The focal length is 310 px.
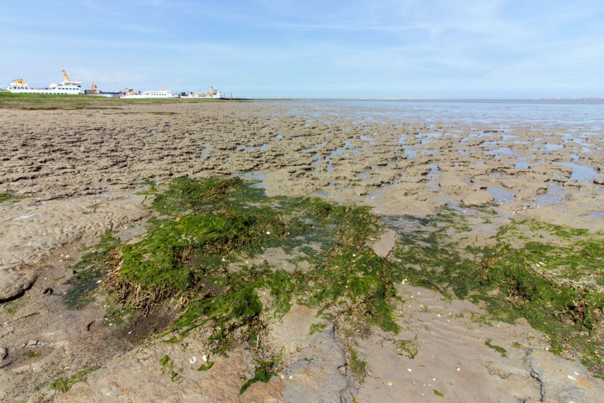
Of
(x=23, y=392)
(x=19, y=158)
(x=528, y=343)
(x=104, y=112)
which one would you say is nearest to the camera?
(x=23, y=392)

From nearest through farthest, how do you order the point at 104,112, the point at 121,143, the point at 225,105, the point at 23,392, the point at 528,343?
the point at 23,392, the point at 528,343, the point at 121,143, the point at 104,112, the point at 225,105

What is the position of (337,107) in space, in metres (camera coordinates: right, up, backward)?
(6.89, 18.11, -59.88)

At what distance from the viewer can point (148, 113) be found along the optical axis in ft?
109

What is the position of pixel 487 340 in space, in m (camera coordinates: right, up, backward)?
(2.12, -1.58, -3.54)

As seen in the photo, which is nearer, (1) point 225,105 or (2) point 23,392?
(2) point 23,392

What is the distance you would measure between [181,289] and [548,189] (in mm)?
9614

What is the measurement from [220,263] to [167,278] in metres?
0.83

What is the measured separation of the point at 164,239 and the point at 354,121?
25.9 metres

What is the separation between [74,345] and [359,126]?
76.1ft

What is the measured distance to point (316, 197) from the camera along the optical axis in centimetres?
783

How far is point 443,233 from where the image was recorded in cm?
607

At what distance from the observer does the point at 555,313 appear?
3.89m

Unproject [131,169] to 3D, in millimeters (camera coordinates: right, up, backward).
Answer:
(-5547, 1038, -10109)

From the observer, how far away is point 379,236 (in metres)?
5.96

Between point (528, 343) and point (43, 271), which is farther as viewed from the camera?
point (43, 271)

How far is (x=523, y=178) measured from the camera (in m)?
9.60

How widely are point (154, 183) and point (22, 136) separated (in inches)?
478

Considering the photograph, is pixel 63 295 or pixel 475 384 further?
pixel 63 295

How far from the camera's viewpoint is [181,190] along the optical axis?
8.14 metres

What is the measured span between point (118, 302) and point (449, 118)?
113ft

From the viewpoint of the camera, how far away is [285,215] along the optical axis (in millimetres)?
6855

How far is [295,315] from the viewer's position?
391 centimetres
